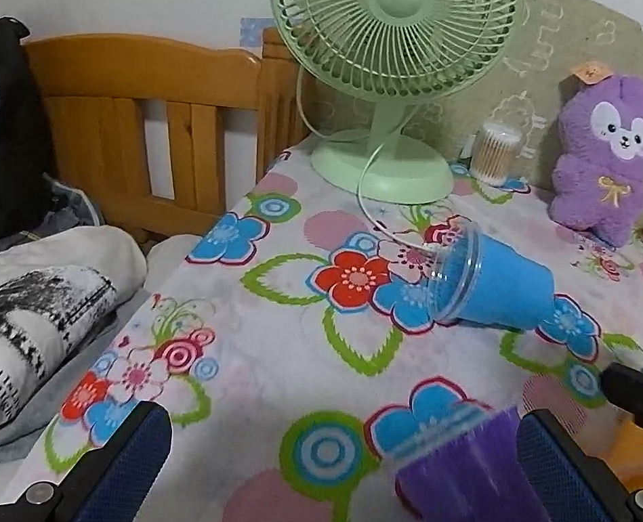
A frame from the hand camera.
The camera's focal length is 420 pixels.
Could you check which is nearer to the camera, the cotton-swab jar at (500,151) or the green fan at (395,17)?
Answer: the green fan
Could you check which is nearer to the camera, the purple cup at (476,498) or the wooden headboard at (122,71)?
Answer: the purple cup
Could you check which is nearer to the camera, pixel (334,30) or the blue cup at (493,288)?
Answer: the blue cup at (493,288)
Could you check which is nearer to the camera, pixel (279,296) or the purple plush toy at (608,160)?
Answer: pixel (279,296)
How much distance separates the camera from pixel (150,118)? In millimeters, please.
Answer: 645 millimeters
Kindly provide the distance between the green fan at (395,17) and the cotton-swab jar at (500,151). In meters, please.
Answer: 0.260 meters
